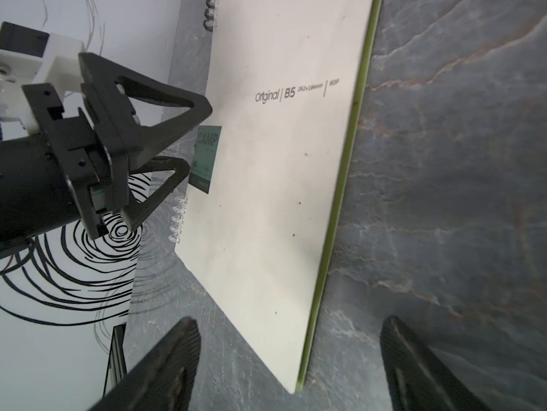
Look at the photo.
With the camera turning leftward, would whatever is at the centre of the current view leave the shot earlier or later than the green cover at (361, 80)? Later
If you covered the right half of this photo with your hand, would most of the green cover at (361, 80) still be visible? No
